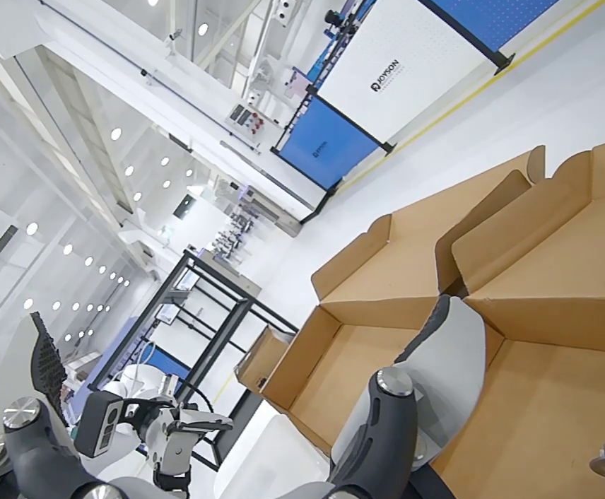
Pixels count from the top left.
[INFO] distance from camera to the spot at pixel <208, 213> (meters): 4.83
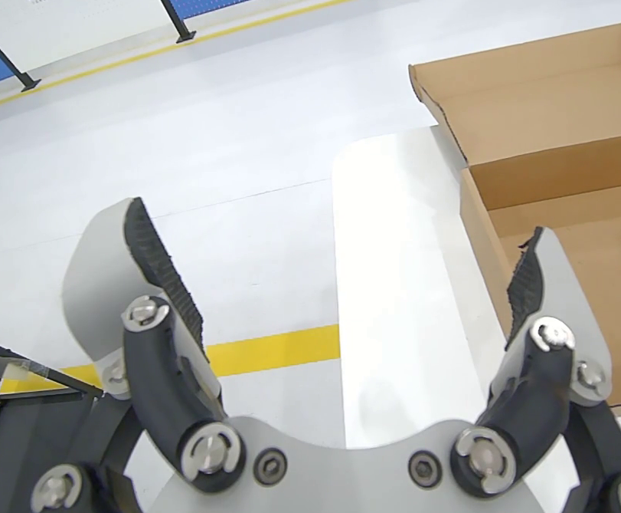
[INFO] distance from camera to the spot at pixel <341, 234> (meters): 0.41
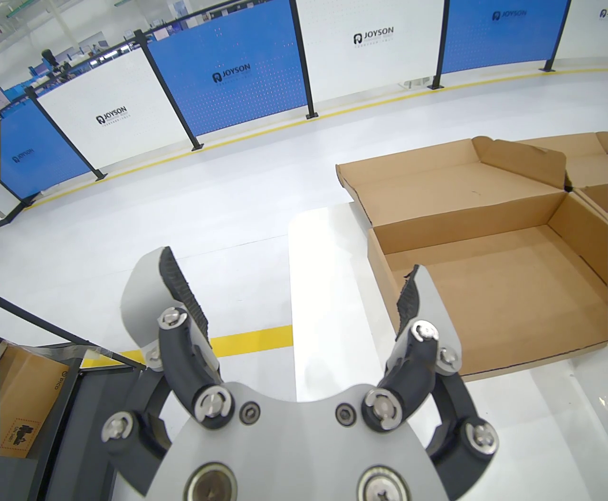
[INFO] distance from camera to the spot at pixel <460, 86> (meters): 2.43
